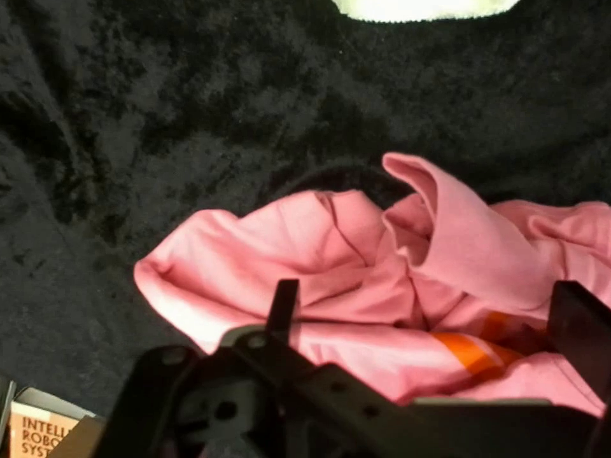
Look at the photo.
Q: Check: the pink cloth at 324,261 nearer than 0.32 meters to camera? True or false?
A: true
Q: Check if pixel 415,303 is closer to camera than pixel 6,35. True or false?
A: true
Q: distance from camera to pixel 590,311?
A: around 0.129 meters
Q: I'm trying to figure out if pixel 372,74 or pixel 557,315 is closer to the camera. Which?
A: pixel 557,315
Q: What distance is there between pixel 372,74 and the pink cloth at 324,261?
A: around 0.086 meters
